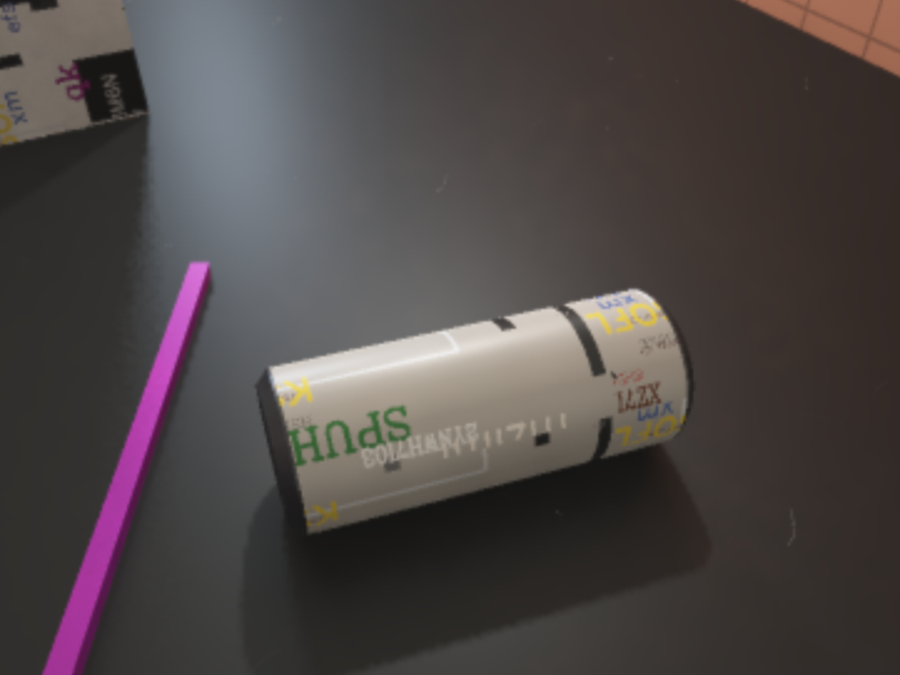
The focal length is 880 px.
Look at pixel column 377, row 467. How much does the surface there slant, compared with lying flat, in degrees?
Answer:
67
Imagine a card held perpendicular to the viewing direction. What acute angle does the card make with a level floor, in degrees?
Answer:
50
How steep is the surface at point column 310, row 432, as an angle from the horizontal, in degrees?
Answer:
35
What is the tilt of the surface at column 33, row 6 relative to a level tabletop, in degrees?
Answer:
90
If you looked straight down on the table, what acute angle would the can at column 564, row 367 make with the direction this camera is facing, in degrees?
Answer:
71
